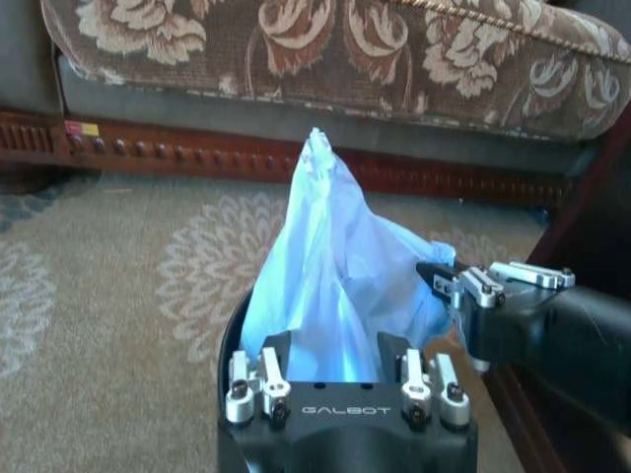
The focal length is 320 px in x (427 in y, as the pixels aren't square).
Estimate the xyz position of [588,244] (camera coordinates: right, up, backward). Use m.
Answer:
(0.421, -0.006, -0.502)

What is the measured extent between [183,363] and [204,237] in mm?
253

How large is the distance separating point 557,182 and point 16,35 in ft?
4.45

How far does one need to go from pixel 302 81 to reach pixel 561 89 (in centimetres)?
63.0

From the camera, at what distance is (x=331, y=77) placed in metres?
0.61

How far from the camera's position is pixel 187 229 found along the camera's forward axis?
75.3cm

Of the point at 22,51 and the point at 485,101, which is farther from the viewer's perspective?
the point at 485,101

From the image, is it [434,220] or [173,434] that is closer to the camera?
[173,434]

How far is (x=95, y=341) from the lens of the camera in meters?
0.55

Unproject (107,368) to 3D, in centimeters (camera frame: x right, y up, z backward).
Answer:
(-34.9, -15.8, -52.5)

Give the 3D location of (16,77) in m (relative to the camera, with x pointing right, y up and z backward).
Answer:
(-0.545, 0.219, -0.575)

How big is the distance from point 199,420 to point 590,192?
2.211 ft

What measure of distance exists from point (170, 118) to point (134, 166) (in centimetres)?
11.4

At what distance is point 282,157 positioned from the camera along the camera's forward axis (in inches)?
30.14

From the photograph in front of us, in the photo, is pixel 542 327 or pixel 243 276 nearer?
pixel 542 327

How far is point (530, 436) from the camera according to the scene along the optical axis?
57.1 centimetres

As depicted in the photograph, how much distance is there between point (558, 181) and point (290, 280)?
1.10 metres

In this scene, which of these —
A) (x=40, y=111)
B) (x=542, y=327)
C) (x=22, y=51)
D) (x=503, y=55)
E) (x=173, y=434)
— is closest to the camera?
(x=542, y=327)

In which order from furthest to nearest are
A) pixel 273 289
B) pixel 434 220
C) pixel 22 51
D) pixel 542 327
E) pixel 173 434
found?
pixel 434 220 → pixel 22 51 → pixel 173 434 → pixel 273 289 → pixel 542 327

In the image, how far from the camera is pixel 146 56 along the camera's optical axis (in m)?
0.53

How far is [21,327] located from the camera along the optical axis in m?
0.53

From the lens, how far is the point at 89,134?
25.52 inches

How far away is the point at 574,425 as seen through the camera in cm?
51.1
